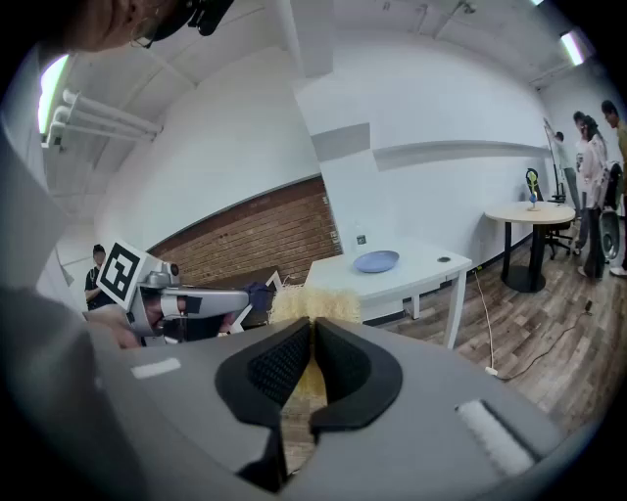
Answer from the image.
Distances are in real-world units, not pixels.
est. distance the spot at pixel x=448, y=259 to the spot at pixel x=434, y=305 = 37 in
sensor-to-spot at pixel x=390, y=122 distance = 36 in
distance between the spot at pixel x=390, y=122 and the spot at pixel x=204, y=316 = 60 in
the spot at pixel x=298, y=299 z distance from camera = 5 in
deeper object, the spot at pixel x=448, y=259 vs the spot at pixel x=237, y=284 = The spot at pixel x=237, y=284
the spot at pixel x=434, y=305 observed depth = 44 in
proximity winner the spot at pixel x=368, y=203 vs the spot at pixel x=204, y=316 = The spot at pixel x=204, y=316
